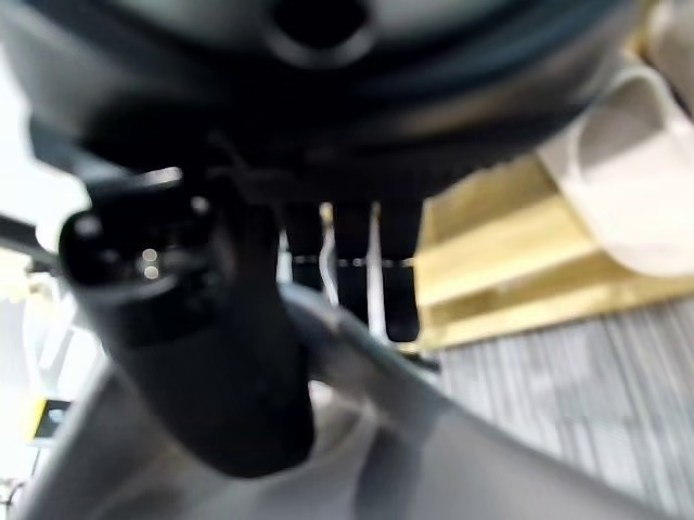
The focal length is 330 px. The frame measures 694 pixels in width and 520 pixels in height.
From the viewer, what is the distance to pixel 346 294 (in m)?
0.133

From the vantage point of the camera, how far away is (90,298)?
0.053m

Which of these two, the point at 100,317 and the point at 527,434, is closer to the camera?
the point at 100,317

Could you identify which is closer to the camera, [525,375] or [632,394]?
[632,394]

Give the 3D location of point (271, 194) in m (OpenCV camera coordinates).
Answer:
(-0.015, -0.015, 0.063)

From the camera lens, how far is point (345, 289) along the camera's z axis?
135 millimetres

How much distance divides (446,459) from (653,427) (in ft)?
1.783

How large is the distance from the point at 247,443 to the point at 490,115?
8.4cm

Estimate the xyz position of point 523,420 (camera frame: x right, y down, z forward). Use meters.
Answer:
(0.293, 0.251, 0.547)

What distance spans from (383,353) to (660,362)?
55.9 cm

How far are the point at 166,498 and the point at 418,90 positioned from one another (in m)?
0.116

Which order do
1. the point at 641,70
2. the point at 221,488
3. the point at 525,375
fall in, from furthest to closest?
the point at 525,375, the point at 641,70, the point at 221,488

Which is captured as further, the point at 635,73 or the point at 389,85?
the point at 635,73

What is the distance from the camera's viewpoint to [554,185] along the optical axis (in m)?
0.364

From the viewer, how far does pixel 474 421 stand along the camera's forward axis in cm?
8.1

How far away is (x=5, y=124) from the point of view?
29.9 centimetres

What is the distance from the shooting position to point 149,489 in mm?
91

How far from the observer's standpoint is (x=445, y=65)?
0.143 ft

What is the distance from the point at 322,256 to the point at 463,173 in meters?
0.088

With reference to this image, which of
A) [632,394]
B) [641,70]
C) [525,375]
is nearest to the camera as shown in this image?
[641,70]

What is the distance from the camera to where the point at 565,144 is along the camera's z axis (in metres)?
0.319

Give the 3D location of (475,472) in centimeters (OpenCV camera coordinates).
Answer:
(2.9, 4.5, 7.3)

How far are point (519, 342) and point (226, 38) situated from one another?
66.1 centimetres
